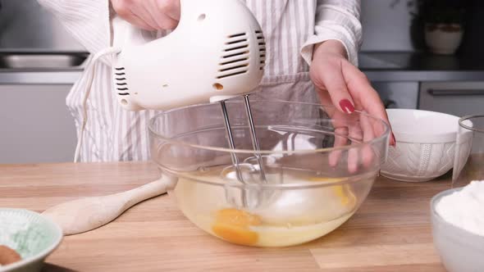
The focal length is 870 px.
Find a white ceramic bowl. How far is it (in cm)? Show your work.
Location: (420, 145)
Edge pixels: (397, 179), (441, 113)
Span in the image = sqrt((441 - 397)^2 + (179 - 113)^2) = 79 px
Real span: about 10.1 cm
Depth = focal length * real span / span in the image = 870 * 10.1 / 79 = 111.2 cm
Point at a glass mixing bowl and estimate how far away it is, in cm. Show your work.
Location: (288, 157)
Edge pixels: (153, 160), (378, 170)
Span in the image = sqrt((378 - 153)^2 + (170 - 160)^2) = 225 px
Real span: about 24.1 cm
Depth = focal length * real span / span in the image = 870 * 24.1 / 225 = 93.2 cm
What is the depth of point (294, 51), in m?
1.35
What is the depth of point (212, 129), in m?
1.06
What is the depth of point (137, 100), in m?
1.01
